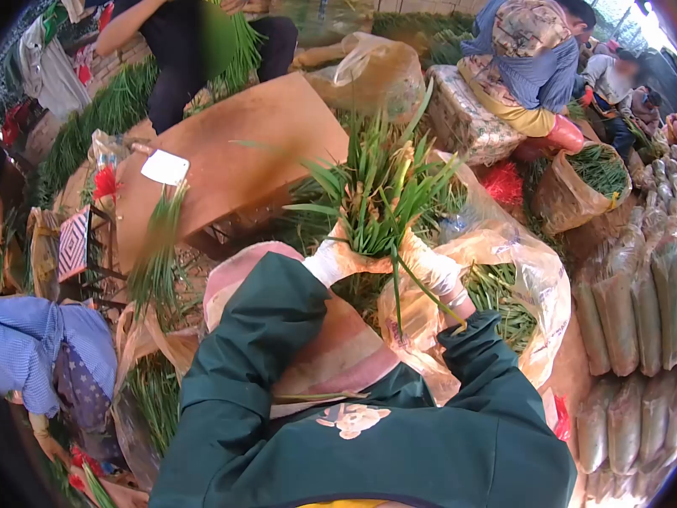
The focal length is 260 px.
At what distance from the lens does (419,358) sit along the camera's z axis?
54.7cm

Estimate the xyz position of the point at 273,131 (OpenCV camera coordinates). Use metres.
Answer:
(-0.163, -0.307, 0.590)

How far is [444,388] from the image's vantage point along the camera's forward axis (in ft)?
1.90

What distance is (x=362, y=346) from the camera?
440 mm

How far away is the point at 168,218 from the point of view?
1.647 feet

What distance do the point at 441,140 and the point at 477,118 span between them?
0.27 m

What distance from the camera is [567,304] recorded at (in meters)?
0.45

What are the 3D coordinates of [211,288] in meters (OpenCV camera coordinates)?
(-0.241, 0.066, 0.447)

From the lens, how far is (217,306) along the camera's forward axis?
417mm

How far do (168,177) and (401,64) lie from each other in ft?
2.88

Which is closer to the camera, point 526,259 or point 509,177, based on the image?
point 526,259

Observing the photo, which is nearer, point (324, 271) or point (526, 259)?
point (324, 271)

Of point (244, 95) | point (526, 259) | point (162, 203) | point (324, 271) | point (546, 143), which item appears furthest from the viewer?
point (546, 143)

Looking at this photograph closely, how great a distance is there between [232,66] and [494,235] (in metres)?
0.91

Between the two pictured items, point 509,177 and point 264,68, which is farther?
point 509,177

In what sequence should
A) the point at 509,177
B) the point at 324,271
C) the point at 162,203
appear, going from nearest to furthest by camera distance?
the point at 324,271 < the point at 162,203 < the point at 509,177

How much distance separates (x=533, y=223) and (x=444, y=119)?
629mm

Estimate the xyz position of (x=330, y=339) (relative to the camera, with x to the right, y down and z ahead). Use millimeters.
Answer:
(-14, 144, 424)

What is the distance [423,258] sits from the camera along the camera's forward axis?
0.38 meters

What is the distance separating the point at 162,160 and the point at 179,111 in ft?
1.03

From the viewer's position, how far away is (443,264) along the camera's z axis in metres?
0.37

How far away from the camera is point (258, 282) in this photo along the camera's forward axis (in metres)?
0.36

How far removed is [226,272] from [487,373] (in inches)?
18.58
